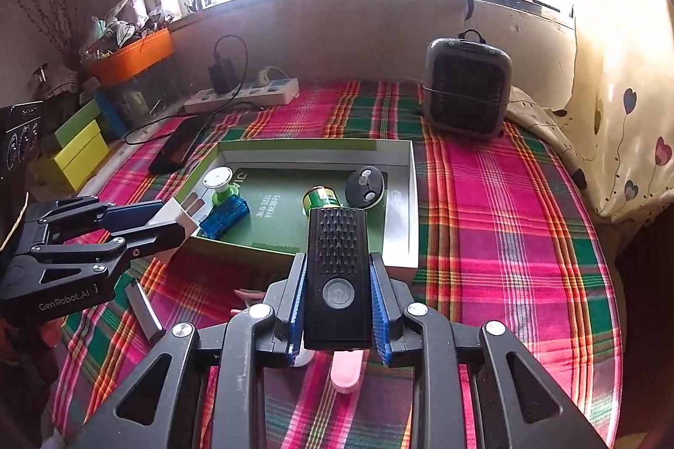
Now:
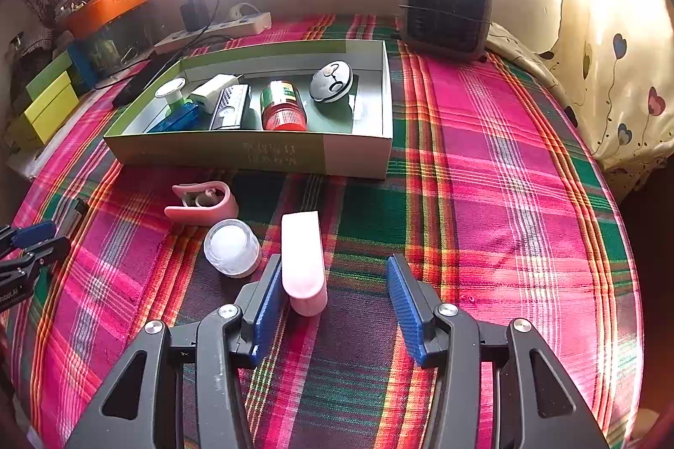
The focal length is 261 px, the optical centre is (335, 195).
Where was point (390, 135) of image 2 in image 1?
[415, 264]
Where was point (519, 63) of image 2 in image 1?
[534, 131]
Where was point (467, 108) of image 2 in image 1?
[482, 205]
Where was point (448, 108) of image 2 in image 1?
[465, 206]
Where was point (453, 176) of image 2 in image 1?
[464, 281]
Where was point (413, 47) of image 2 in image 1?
[436, 128]
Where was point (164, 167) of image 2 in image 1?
[218, 262]
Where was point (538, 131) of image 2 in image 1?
[544, 217]
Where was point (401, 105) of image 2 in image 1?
[425, 207]
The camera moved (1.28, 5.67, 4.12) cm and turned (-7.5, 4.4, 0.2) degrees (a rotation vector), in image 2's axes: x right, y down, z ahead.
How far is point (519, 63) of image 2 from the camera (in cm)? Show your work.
Match in image 1: (534, 131)
Lens distortion: too large to triangulate
Estimated depth ≈ 29.4 cm
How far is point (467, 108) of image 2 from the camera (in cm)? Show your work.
Match in image 1: (482, 205)
Lens distortion: too large to triangulate
Estimated depth ≈ 21.0 cm
